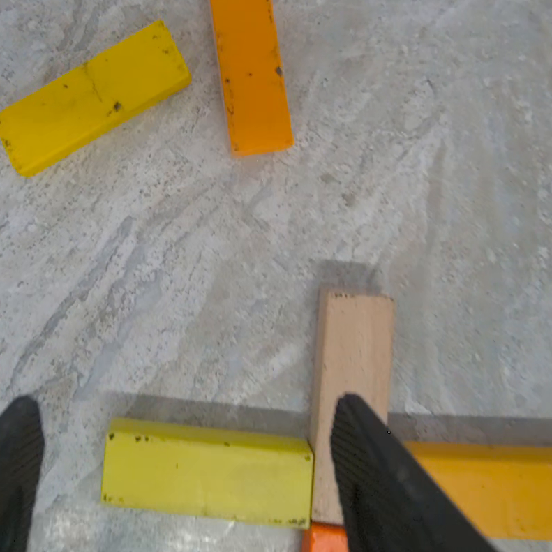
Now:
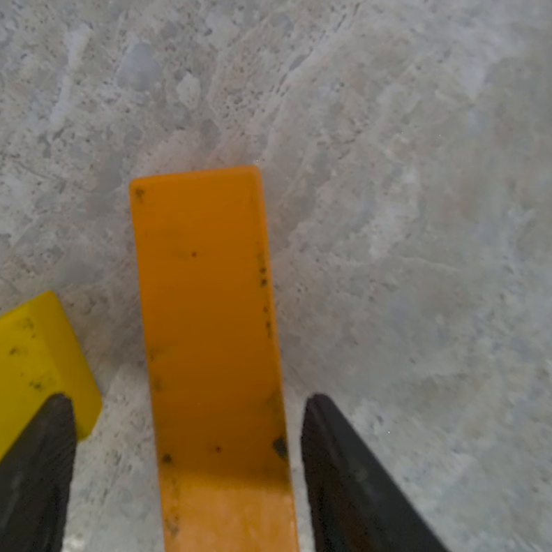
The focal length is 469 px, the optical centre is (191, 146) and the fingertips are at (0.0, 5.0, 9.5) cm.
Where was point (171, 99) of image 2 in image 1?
out of view
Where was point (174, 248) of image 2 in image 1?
out of view
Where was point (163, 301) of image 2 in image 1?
[222, 13]
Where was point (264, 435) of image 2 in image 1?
[271, 66]
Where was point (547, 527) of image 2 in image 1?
[408, 124]
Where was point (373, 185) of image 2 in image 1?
out of view
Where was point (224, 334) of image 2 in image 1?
[251, 24]
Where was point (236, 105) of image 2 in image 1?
out of view
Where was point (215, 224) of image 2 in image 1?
out of view
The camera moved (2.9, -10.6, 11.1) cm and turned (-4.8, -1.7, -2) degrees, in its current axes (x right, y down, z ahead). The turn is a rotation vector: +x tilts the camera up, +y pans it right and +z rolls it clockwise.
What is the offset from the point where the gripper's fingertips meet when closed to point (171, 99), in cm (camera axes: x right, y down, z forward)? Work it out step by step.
In image 1: out of view, so can't triangulate
Estimated depth ≈ 11.3 cm
Right of the camera = (x - centre x) × depth / focal length = (171 - 191) × 11.3 / 469 = -0.5 cm
Down from the camera = (y - centre y) × depth / focal length = (99 - 146) × 11.3 / 469 = -1.1 cm
Offset = (right, down, depth) - fingertips = (-0.5, -1.1, 11.3) - (0.0, 5.0, 9.5) = (-0.5, -6.1, 1.8) cm
Between the fingers? no
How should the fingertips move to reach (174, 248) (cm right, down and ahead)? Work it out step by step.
In image 1: out of view, so can't triangulate
Estimated depth ≈ 9.9 cm
Right of the camera ≈ -0.4 cm
Down from the camera ≈ 2.0 cm
Offset = (right, down, depth) - fingertips = (-0.4, 2.0, 9.9) - (0.0, 5.0, 9.5) = (-0.4, -3.0, 0.4) cm
Between the fingers? no
